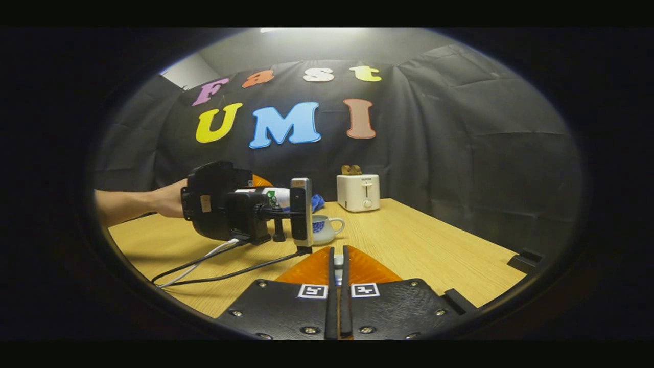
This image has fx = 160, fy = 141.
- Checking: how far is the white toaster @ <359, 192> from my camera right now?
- 56.2 cm
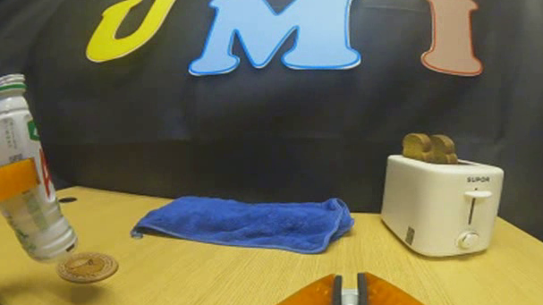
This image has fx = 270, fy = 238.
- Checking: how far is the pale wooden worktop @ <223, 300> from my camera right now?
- 24.4 cm
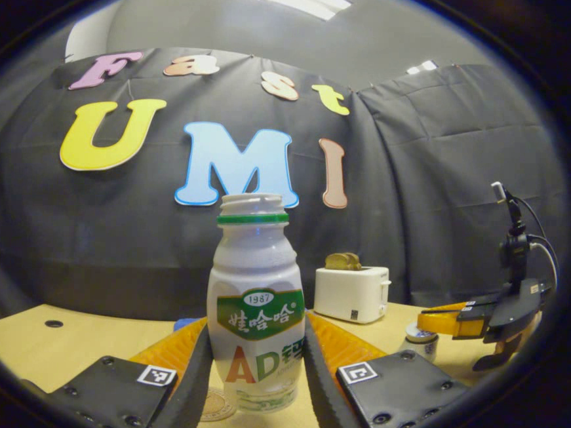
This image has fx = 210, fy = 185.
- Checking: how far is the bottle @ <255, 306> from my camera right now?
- 8.5 cm
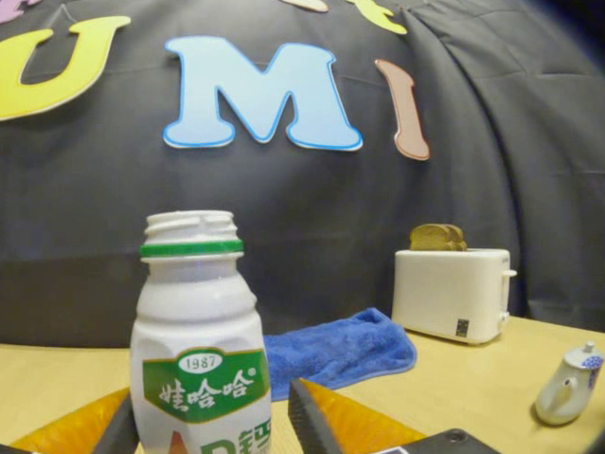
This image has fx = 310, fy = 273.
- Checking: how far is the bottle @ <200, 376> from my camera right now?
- 8.5 cm
